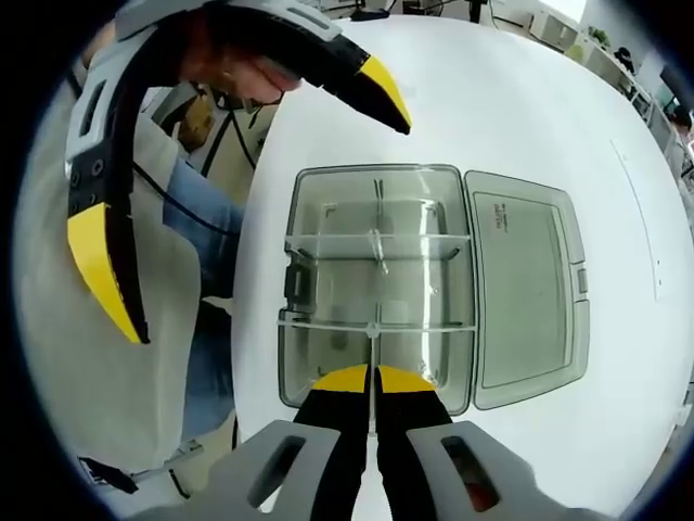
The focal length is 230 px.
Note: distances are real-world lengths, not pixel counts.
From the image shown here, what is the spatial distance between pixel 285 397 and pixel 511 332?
0.168 m

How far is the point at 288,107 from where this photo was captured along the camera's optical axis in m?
0.243

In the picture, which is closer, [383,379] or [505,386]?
[383,379]

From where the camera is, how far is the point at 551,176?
17.9 centimetres

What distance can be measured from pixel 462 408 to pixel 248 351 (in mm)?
175

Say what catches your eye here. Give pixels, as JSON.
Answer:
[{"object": "cross wall", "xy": [432, 328]}, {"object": "clear plastic compartment box", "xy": [325, 277]}, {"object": "thin clear divider", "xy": [372, 350]}]

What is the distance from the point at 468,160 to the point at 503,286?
0.126m

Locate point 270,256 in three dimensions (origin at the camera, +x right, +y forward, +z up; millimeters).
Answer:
(-83, 192, 5)

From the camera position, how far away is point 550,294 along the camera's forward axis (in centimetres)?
14.6

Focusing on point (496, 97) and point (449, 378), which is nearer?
point (449, 378)

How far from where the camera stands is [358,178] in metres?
0.162

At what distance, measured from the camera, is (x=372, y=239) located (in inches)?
5.41

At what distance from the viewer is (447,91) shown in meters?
0.221

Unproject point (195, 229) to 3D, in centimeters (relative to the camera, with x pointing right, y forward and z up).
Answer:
(-21.3, 23.0, 4.2)

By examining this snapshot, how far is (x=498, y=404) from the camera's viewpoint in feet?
0.357

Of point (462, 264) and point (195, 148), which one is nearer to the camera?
point (462, 264)

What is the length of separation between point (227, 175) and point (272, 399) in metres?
1.444

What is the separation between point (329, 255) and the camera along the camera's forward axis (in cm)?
17.7
